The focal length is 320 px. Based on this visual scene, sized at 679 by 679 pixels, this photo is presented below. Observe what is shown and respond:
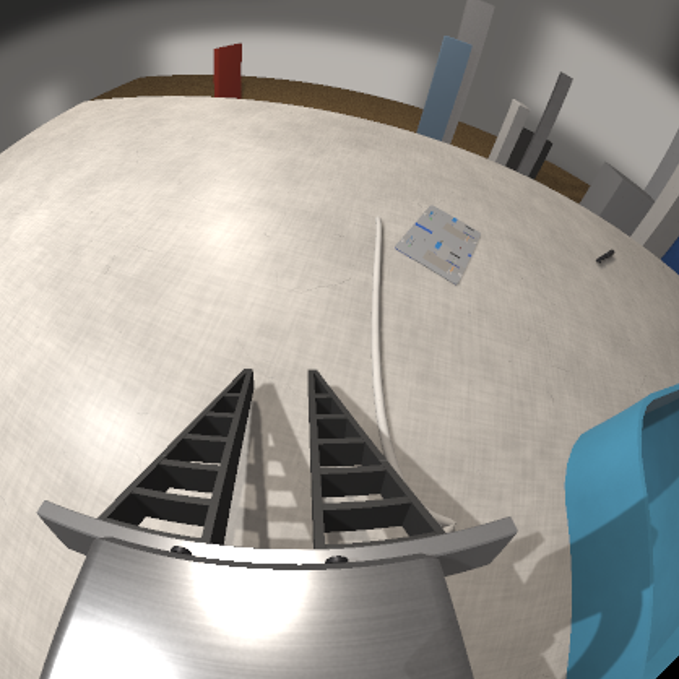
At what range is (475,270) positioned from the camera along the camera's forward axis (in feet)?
0.75

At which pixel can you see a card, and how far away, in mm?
[441,244], 236 mm

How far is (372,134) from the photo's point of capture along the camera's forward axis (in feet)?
1.14

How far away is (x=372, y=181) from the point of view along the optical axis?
273mm

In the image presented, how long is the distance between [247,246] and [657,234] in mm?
1705

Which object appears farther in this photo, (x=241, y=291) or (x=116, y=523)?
(x=241, y=291)

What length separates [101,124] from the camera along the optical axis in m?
0.29

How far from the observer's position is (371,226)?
0.763 feet

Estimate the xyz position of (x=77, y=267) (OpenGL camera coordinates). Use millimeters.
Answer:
(-182, 46, -162)

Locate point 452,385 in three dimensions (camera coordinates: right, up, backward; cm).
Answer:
(6.4, -2.7, -17.1)

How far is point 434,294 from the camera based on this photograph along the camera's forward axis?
8.09 inches

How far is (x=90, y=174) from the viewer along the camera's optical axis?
0.22 metres

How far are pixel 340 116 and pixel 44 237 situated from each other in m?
0.40

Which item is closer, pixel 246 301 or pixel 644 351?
pixel 246 301

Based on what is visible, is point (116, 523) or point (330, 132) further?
point (330, 132)

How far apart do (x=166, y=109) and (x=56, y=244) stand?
311 millimetres

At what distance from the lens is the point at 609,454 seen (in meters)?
0.12

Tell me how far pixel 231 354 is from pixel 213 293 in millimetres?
43
